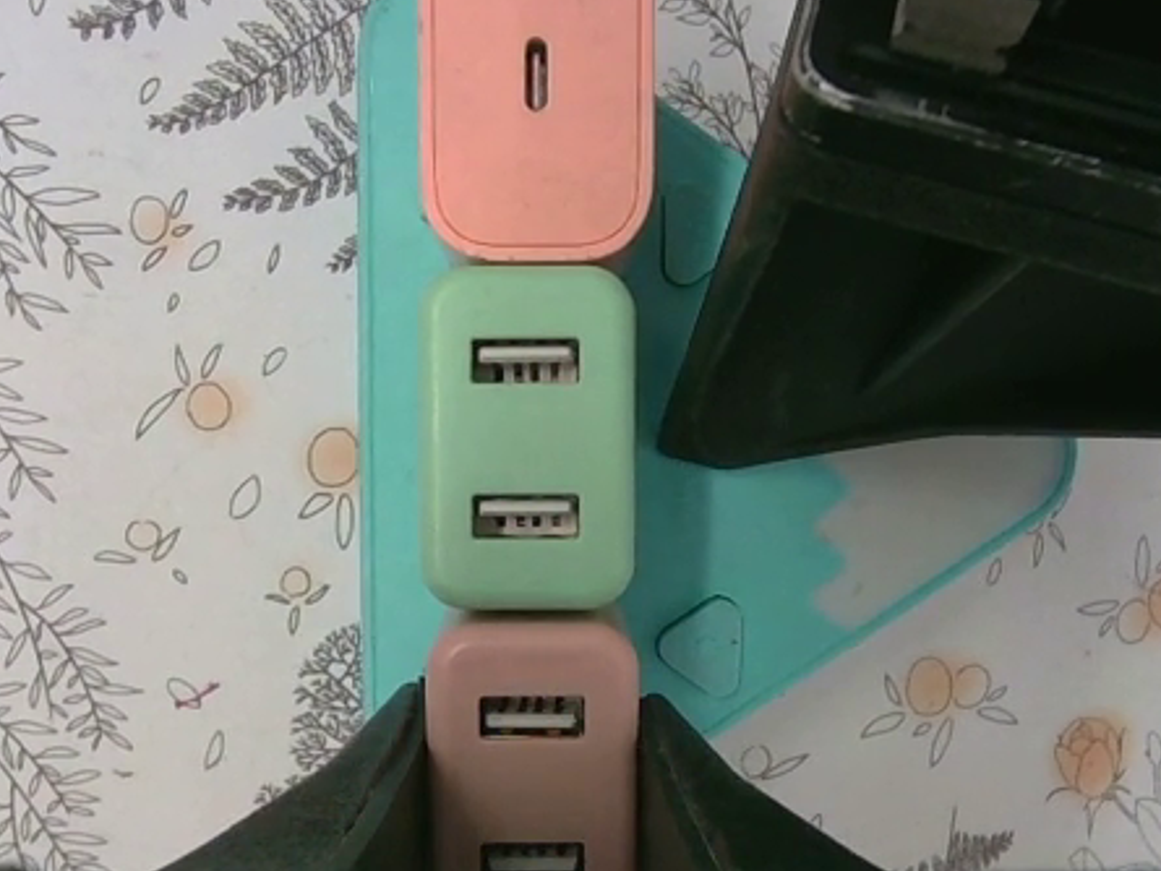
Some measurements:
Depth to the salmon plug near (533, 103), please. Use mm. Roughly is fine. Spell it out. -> One hundred eighteen millimetres
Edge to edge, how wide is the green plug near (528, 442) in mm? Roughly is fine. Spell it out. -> Twenty-five millimetres
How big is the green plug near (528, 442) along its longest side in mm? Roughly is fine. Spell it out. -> Forty millimetres
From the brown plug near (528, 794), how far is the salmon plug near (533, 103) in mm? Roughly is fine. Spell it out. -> Seventy-nine millimetres
